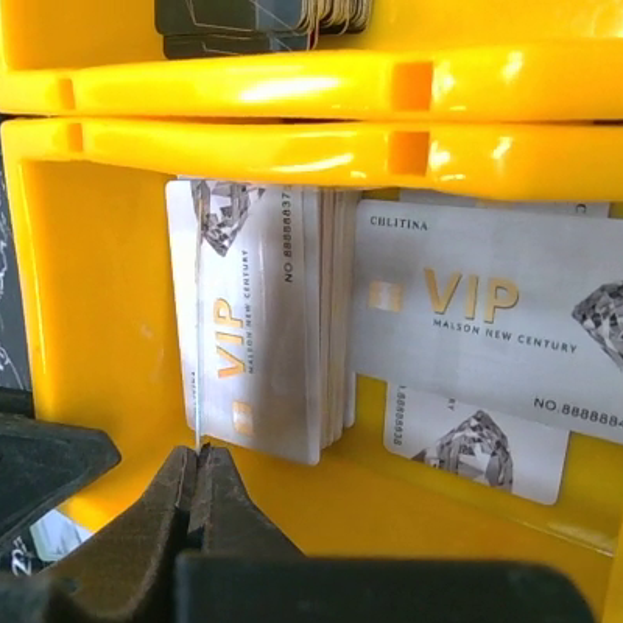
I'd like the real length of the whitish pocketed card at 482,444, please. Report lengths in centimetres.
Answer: 5.3
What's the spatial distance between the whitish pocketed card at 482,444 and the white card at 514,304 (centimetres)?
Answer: 4.4
